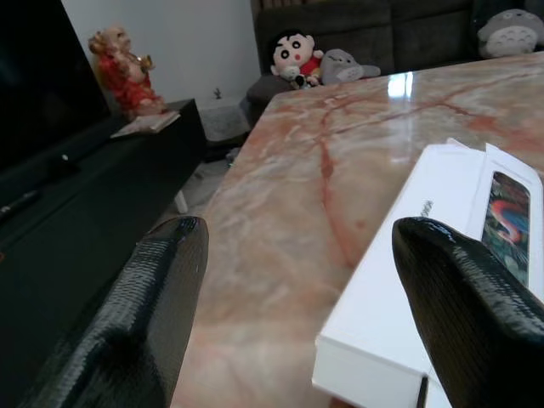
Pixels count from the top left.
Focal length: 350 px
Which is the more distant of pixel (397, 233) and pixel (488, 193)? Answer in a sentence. The more distant is pixel (488, 193).
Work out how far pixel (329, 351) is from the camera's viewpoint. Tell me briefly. Close to 7.3 inches.
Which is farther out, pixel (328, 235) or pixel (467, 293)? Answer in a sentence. The more distant is pixel (328, 235).
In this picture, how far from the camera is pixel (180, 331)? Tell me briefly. 3.0 inches or so.
